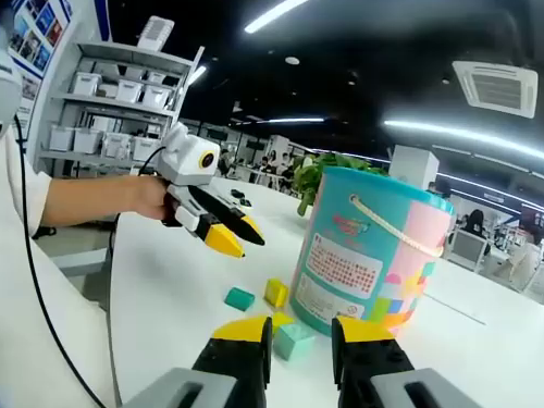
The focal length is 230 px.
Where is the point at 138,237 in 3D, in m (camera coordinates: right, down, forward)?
(-0.262, 0.062, 0.388)

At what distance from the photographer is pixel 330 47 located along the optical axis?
2.474 m

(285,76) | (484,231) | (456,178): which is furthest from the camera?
(456,178)

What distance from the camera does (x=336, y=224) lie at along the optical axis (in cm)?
25.0

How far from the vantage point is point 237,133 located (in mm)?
6429

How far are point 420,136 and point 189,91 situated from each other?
4748 millimetres

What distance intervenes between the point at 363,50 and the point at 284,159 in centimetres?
416.1

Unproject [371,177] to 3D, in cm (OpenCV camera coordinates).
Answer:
(10.4, -2.8, 22.2)

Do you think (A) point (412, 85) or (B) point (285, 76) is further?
(B) point (285, 76)

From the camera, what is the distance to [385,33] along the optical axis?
5.714 ft

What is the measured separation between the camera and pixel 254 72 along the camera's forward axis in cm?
396.2

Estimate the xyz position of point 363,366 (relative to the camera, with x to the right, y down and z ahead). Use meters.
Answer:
(0.032, 0.059, 0.062)

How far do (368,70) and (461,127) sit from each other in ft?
6.396

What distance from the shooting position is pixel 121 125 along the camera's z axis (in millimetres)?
4420

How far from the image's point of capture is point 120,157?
1889mm

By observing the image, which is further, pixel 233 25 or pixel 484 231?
pixel 233 25

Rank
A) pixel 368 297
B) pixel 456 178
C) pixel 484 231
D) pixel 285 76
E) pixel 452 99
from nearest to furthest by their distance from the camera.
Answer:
pixel 368 297, pixel 484 231, pixel 452 99, pixel 285 76, pixel 456 178

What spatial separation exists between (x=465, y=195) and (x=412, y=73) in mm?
4801

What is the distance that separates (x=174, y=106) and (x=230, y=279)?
8.062ft

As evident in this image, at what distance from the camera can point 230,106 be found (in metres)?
2.387

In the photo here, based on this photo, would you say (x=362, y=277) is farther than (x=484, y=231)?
No

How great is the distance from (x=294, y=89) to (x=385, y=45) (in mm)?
2562

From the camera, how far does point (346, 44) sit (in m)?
2.264
